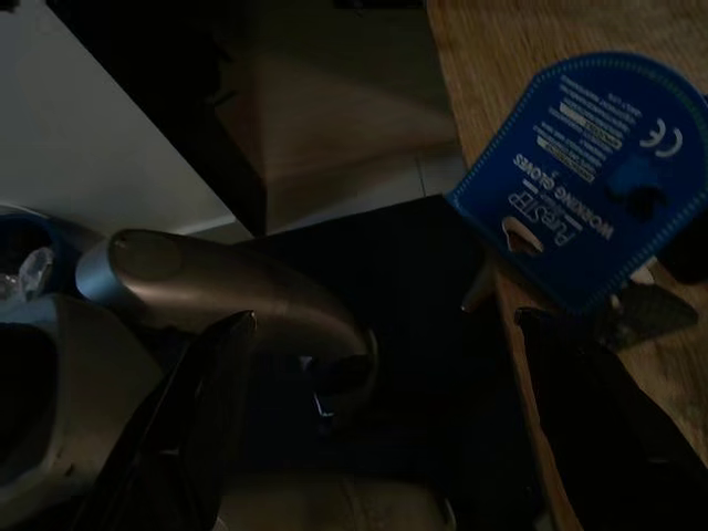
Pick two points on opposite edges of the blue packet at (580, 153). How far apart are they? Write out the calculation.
Physical span ≈ 6.7 cm
Opposite edges: (522, 97), (669, 240)
Span in the image = √((669 - 522)² + (240 - 97)²) = 205 px
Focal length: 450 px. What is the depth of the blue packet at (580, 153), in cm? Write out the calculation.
Distance from the camera = focal length · physical span / span in the image = 450 · 6.7 / 205 = 14.7 cm
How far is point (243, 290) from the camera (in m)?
0.395
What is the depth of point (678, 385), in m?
0.137
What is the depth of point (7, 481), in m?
0.239
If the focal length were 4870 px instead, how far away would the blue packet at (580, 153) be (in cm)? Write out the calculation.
Distance from the camera = focal length · physical span / span in the image = 4870 · 6.7 / 205 = 159.2 cm
